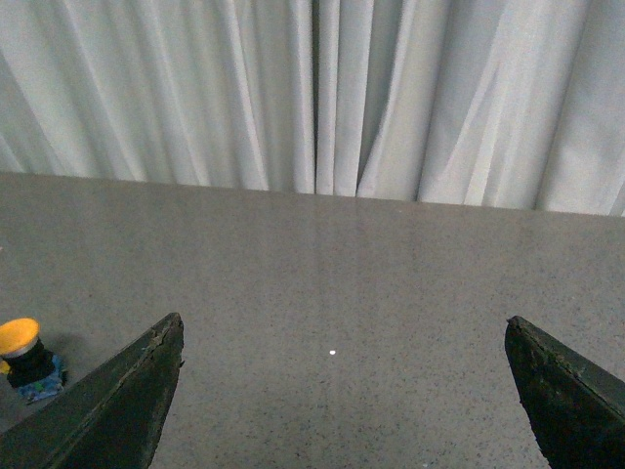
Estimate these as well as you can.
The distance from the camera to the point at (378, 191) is 66cm.
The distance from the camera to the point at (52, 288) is 49cm.
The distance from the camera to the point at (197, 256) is 54cm.
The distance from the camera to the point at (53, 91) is 71cm.
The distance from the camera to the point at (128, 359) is 8cm.
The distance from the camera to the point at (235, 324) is 42cm.
